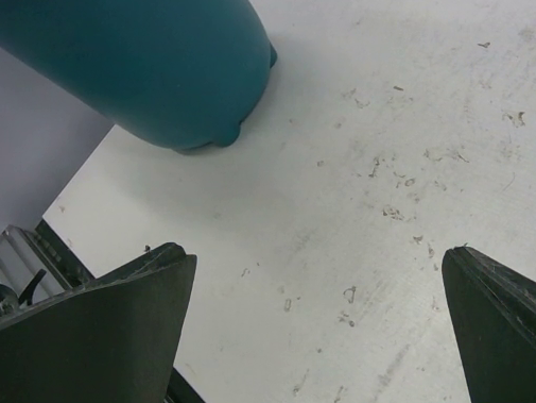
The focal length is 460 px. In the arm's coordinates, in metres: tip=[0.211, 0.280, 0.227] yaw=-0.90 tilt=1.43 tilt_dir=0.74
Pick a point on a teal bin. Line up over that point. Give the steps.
Teal bin: pixel (127, 17)
Where the gripper would land: (459, 370)
Offset right in the image ≈ -0.189 m
Offset up in the image ≈ 0.256 m
Image right, in the arm's axes = (cos(yaw), sin(yaw)) = (cos(-0.90), sin(-0.90)) = (0.622, -0.783)
Image up, in the arm's axes = (-sin(yaw), cos(yaw)) = (0.783, 0.622)
Move = offset right · image right + offset up · image up = -0.189 · (0.622, -0.783) + 0.256 · (0.783, 0.622) = (0.083, 0.307) m
Goal = tip + move = (0.211, 0.280) + (0.083, 0.307) = (0.294, 0.587) m
Length of the move = √(0.083² + 0.307²) = 0.318 m
Lined up to begin with (within 0.02 m)? 0.318 ≥ 0.02, so no
